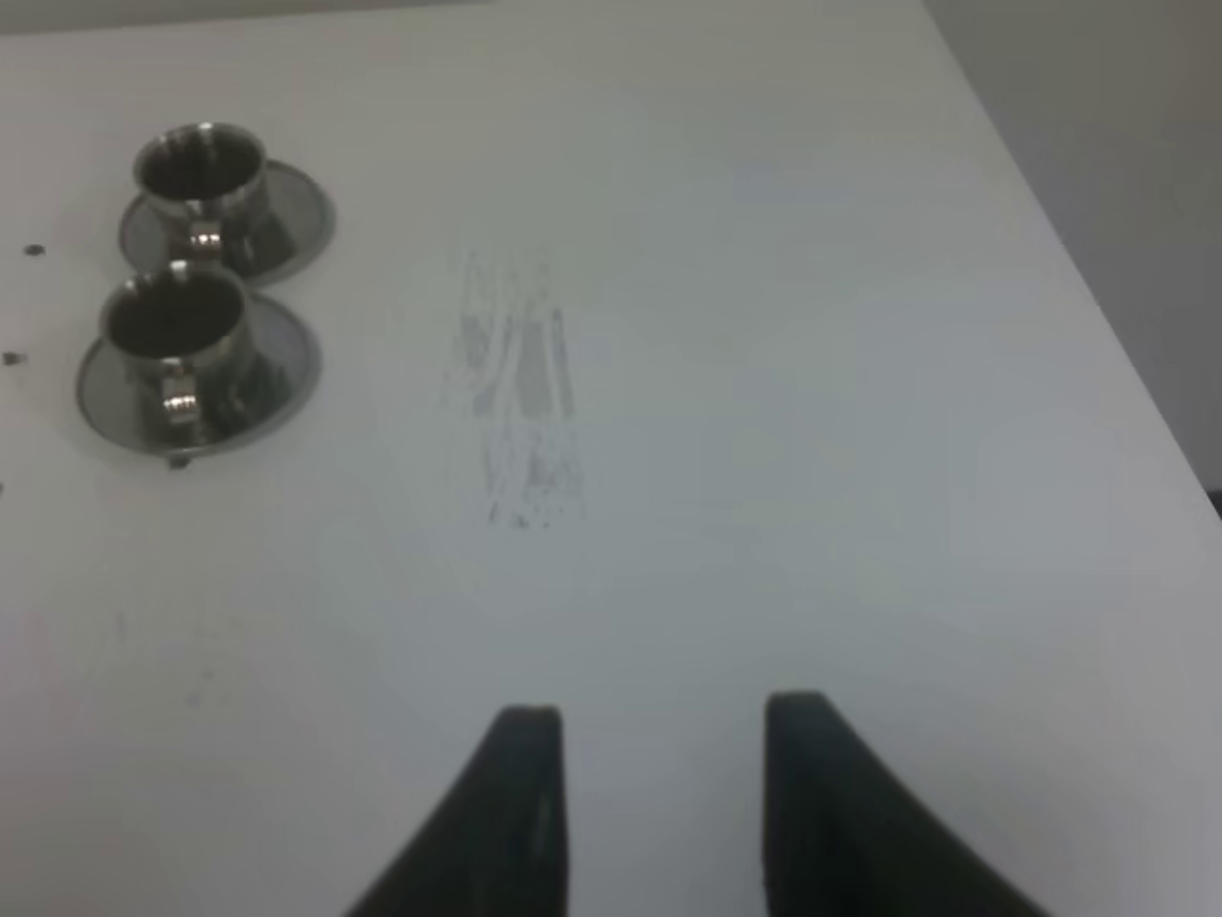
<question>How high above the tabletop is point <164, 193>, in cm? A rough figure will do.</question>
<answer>3 centimeters</answer>
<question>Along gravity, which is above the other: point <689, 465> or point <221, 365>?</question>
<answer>Point <221, 365></answer>
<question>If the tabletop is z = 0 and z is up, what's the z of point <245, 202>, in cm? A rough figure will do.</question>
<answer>3 centimeters</answer>
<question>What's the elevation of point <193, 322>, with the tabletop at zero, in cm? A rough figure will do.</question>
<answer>3 centimeters</answer>
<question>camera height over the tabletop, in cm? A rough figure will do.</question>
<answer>36 centimeters</answer>
